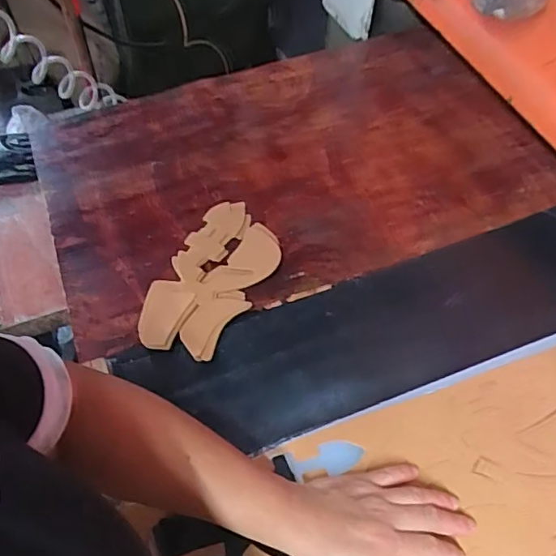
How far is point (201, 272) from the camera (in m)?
0.610
